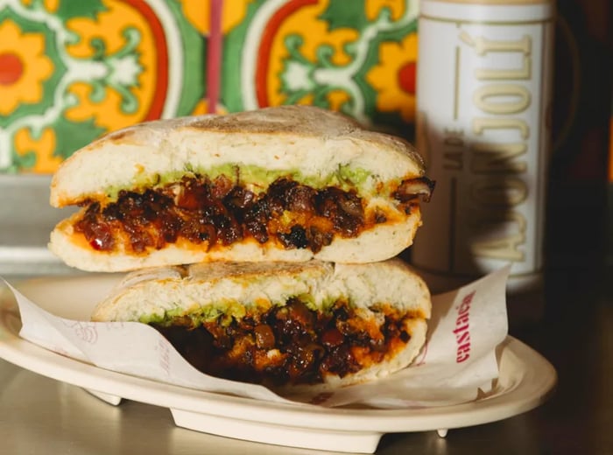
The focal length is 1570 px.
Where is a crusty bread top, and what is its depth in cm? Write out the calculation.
Position in the image: (231, 145)
Edge pixels: (60, 166), (407, 143)
Size in pixels = √((407 − 60)² + (166 − 143)²) = 348 px
True size ≈ 13.5 cm
Depth = focal length × true size ÷ size in pixels = 1570 × 13.5 ÷ 348 = 60.9 cm
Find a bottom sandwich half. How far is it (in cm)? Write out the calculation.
Position in the image: (281, 319)
Edge pixels: (95, 309), (426, 327)
Size in pixels = √((426 − 95)² + (327 − 309)²) = 331 px
True size ≈ 13.0 cm
Depth = focal length × true size ÷ size in pixels = 1570 × 13.0 ÷ 331 = 61.7 cm
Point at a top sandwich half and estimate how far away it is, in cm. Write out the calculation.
Position in the image: (238, 192)
Edge pixels: (52, 203), (430, 182)
Size in pixels = √((430 − 52)² + (203 − 182)²) = 379 px
True size ≈ 14.9 cm
Depth = focal length × true size ÷ size in pixels = 1570 × 14.9 ÷ 379 = 61.7 cm
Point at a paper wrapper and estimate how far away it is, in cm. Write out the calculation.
Position in the image: (412, 386)
Edge pixels: (19, 333), (496, 354)
Size in pixels = √((496 − 19)² + (354 − 333)²) = 477 px
True size ≈ 18.3 cm
Depth = focal length × true size ÷ size in pixels = 1570 × 18.3 ÷ 477 = 60.2 cm
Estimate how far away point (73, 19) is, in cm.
77.7
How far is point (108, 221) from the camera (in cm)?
61.5
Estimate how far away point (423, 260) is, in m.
0.719
